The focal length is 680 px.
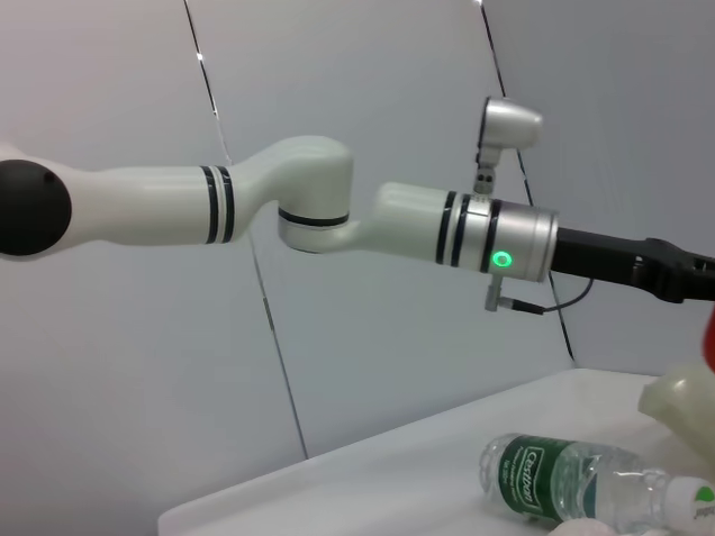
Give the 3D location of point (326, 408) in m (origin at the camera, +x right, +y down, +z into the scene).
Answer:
(-0.041, 0.189, 0.915)

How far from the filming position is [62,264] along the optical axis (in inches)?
33.02

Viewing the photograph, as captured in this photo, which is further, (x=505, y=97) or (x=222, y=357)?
(x=505, y=97)

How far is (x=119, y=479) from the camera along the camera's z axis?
2.765 feet

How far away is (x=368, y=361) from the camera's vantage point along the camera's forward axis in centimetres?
93.1

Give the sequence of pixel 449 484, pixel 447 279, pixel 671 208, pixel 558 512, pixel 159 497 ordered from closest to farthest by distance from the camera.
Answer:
pixel 558 512 → pixel 449 484 → pixel 671 208 → pixel 159 497 → pixel 447 279

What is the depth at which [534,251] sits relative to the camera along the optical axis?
51.4cm

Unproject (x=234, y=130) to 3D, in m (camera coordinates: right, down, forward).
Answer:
(-0.161, -0.180, 0.898)

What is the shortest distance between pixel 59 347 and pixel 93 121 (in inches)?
11.03

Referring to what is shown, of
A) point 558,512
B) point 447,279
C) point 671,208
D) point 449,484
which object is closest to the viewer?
point 558,512

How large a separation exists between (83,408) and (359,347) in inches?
13.85

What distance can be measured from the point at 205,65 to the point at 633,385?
67.4 cm

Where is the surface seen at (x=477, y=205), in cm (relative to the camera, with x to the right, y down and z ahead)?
(9.3, -4.9, 52.7)

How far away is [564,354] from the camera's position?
998mm

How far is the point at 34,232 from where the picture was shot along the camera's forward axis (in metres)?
0.43

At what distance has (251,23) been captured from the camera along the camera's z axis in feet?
2.99

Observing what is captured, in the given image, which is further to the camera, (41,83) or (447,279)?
(447,279)

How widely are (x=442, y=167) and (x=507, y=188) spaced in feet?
0.34

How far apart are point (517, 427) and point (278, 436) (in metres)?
0.31

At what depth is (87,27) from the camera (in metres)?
0.86

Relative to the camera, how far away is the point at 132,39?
872mm

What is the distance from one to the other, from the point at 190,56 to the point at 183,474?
534mm

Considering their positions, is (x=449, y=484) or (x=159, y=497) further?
(x=159, y=497)
